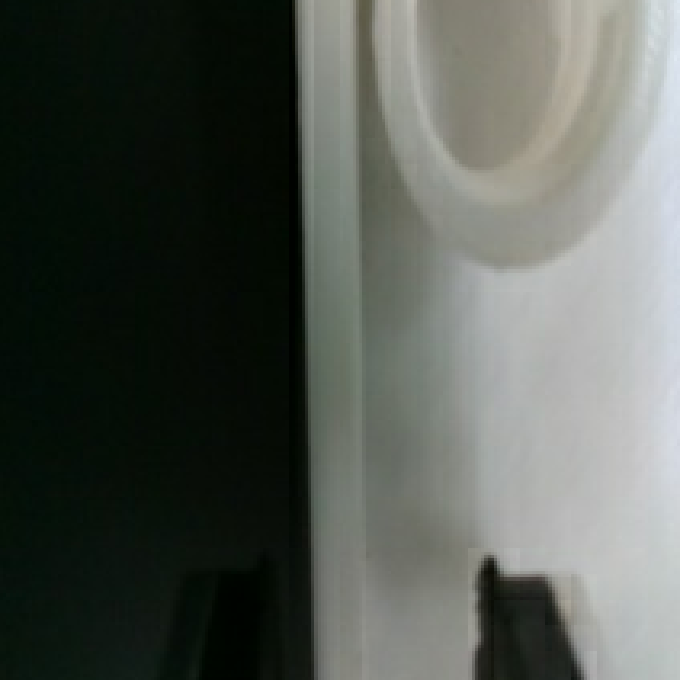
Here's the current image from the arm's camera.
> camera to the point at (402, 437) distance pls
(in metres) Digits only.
0.096
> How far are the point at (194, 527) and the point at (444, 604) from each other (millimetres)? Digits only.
50
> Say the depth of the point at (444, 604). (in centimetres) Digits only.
10.0
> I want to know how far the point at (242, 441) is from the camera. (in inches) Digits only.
3.9
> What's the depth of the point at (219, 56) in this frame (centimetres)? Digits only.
9.0
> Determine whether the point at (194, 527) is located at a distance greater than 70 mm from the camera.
Yes
